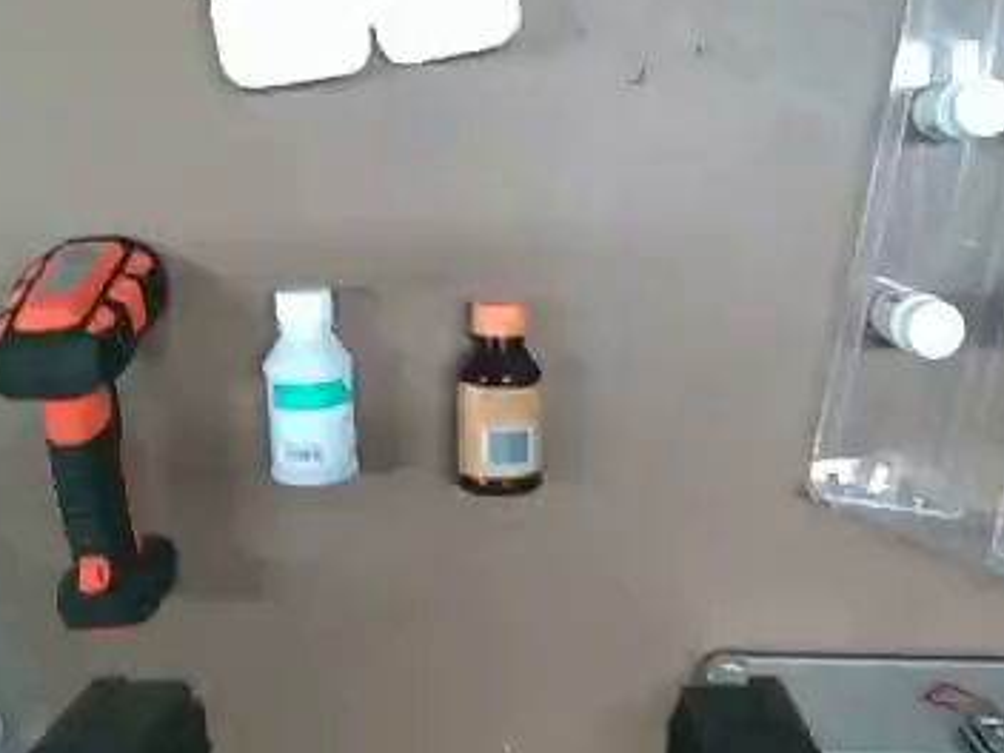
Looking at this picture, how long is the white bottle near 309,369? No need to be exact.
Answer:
10 cm
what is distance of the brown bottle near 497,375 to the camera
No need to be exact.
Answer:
56 cm
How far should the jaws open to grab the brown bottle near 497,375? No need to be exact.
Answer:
4 cm
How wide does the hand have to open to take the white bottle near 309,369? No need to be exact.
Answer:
4 cm
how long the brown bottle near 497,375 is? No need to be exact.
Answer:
10 cm
